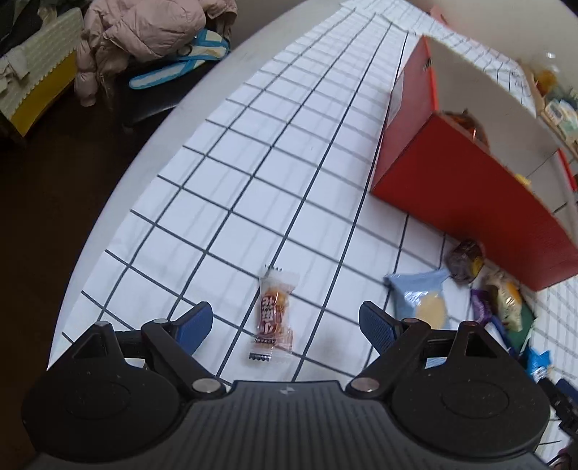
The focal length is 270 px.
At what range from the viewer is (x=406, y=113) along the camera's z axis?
207mm

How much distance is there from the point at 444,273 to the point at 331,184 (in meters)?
0.128

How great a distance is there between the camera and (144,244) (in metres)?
0.183

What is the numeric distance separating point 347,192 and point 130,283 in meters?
0.193

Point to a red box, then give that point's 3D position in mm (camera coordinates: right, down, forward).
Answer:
(466,195), at (145, -37, 181)

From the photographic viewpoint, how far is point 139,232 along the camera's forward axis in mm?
186

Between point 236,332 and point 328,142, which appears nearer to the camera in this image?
point 236,332

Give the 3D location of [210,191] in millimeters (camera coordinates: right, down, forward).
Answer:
(-60, -40, 210)

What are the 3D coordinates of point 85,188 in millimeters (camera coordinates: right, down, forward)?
(-835, -219, 889)

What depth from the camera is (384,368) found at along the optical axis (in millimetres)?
67

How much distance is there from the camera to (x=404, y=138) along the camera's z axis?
0.188m

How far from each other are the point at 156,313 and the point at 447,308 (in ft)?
0.782

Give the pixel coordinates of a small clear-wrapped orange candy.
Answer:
[273,312]

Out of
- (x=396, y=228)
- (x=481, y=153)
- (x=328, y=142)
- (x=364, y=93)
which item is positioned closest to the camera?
(x=481, y=153)

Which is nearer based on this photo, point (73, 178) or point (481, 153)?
point (481, 153)

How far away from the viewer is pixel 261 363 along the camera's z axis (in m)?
0.167

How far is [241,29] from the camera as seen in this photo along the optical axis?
3.167 ft

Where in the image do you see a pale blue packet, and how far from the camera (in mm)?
(422, 300), 187 mm

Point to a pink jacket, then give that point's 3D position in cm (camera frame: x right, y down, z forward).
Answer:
(151, 28), at (-38.3, -60.7, 52.2)

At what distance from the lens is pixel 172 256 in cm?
18.4

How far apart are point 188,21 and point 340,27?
46.8 cm
